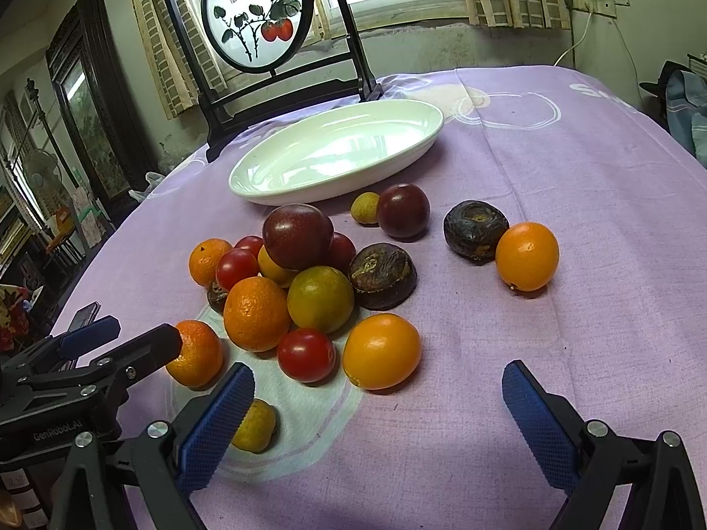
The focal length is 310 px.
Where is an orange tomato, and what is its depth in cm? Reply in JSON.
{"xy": [381, 355], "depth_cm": 13.1}
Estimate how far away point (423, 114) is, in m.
0.339
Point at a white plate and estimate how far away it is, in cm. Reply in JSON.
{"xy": [334, 152], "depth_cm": 35.2}
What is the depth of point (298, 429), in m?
0.141
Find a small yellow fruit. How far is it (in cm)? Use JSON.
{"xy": [254, 434], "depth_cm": 12.8}
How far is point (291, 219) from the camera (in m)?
0.161
